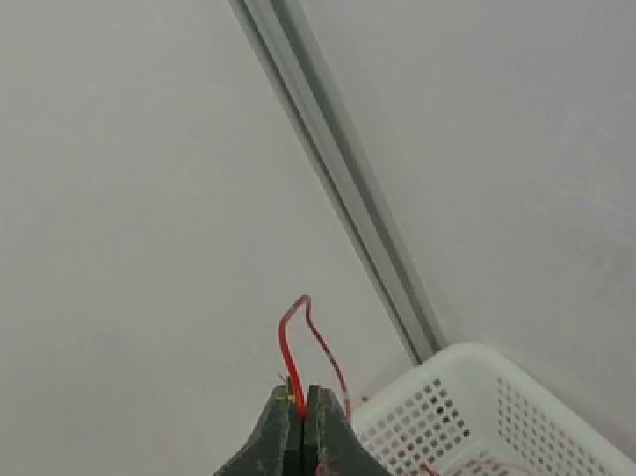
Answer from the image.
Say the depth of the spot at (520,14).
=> 315 millimeters
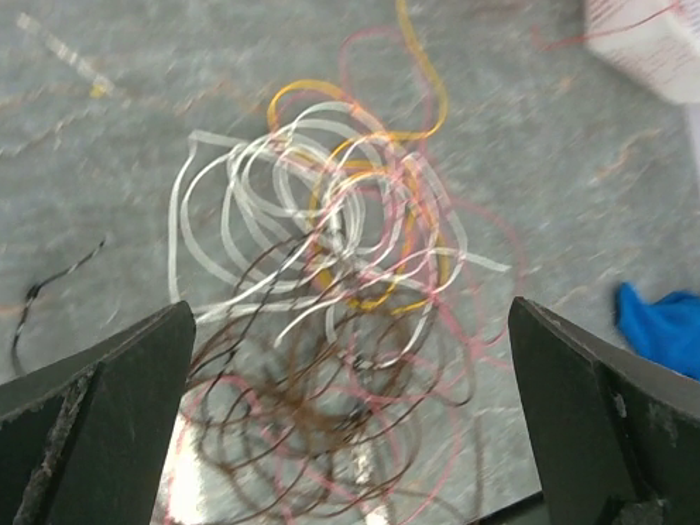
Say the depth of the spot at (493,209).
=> 466 millimeters
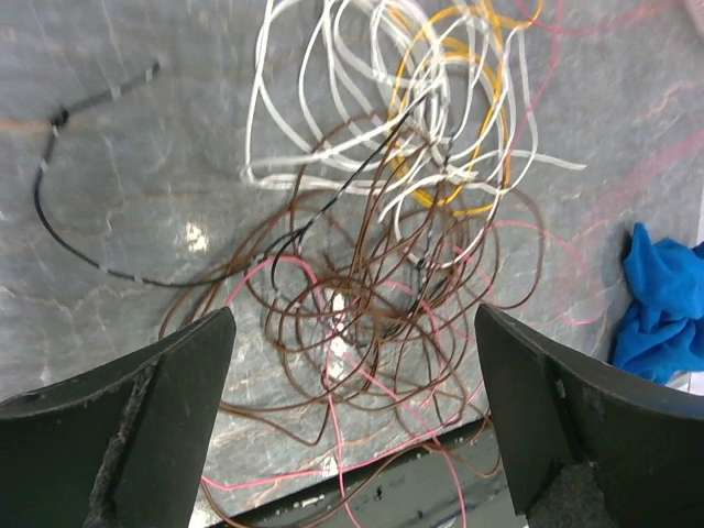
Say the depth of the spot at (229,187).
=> 196 millimeters
